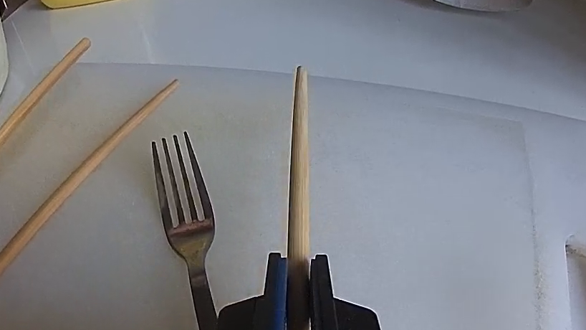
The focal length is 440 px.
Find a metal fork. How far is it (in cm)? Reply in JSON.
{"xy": [190, 238], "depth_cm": 18.3}
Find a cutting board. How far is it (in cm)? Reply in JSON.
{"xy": [449, 209], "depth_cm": 18.5}
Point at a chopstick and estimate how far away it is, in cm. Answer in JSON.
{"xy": [71, 57], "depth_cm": 30.8}
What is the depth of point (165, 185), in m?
0.20
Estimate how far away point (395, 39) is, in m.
0.30
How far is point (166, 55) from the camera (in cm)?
31.1
